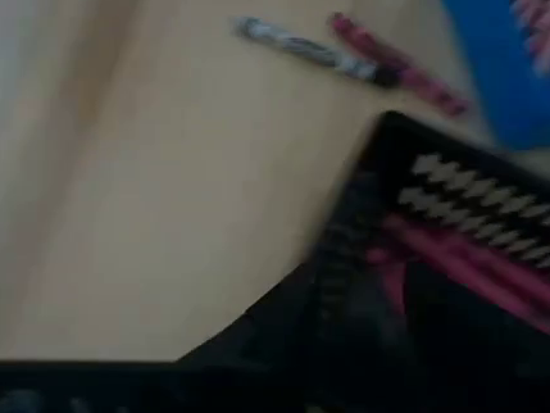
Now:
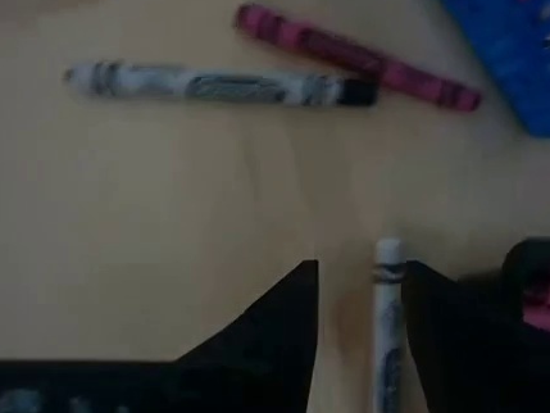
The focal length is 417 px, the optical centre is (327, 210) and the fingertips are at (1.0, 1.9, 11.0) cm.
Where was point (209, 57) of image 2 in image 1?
[308, 34]
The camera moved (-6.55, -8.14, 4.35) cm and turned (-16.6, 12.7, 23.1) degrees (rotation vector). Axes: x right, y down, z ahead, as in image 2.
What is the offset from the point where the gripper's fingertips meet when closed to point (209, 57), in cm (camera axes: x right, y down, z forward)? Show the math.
Match in image 1: (308, 34)
Lens distortion: small
Without the rotation = (308, 34) rotated by (16.6, -12.7, -23.1) degrees = (87, -97)
Shift in y = -97 − 57 = -154 px
Pixels from centre = -97 − 210 = -307 px
Depth = (focal length × move down − pixels from centre × move ahead) ÷ shift = (417 × (-8.14) − (-307) × 4.35) ÷ (-154) = (-3394.38 − (-1335.45)) ÷ (-154) = -2058.93 ÷ (-154) = 13.4 cm
Right of the camera = (x − centre x) × depth ÷ focal length = (209 − 327) × 13.4 ÷ 417 = -3.8 cm
Down from the camera = (y − centre y) × depth ÷ focal length = (57 − 210) × 13.4 ÷ 417 = -4.9 cm
From the fingertips = (right, down, depth) − fingertips = (-3.8, -4.9, 13.4) − (1.0, 1.9, 11.0) = (-4.8, -6.8, 2.4) cm
Between the fingers? no
